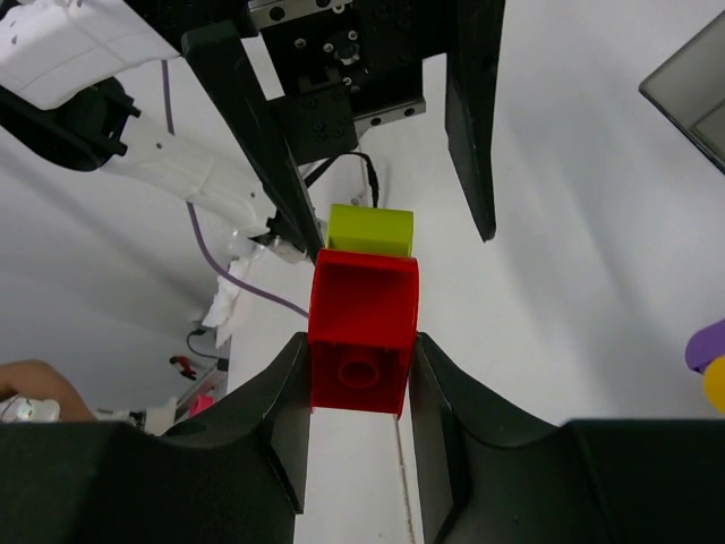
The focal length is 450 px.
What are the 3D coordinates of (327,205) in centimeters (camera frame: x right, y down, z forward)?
(-7.8, -13.2, 82.0)

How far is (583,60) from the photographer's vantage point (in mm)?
448

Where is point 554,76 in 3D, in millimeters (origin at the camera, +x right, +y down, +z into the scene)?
(197, -216, 475)

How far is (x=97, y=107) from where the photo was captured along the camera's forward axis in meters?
0.428

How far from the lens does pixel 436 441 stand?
93mm

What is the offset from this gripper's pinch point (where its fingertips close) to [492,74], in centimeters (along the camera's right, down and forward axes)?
(5.7, -11.2, 4.8)

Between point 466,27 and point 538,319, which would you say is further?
point 538,319

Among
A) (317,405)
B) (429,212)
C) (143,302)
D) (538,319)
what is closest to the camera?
(317,405)

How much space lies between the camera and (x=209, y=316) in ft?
3.667

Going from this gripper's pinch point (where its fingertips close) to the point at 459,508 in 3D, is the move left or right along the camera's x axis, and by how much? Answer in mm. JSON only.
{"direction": "right", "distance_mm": 17}

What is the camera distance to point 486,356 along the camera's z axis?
43.6 centimetres

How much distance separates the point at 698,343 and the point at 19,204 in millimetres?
1330

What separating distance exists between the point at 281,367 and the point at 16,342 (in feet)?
5.792

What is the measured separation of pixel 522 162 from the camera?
0.474 m

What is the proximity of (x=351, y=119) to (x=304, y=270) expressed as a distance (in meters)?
0.600

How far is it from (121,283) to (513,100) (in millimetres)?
1238

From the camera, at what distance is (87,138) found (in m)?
0.421

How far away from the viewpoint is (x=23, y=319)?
1366 millimetres

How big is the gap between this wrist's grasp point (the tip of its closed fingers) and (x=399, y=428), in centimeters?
38.3

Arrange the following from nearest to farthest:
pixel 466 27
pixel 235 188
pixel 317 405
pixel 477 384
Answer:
pixel 477 384 < pixel 317 405 < pixel 466 27 < pixel 235 188

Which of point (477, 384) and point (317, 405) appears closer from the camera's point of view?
point (477, 384)

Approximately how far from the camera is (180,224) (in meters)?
1.191

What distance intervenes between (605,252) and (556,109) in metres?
0.176

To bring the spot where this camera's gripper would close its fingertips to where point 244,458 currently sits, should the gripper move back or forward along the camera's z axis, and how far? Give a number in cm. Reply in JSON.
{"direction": "back", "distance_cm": 8.7}

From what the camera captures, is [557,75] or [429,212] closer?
[557,75]

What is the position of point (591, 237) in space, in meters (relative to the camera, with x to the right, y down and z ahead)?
(0.191, -0.035, 0.384)

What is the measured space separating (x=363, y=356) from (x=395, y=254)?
44 millimetres
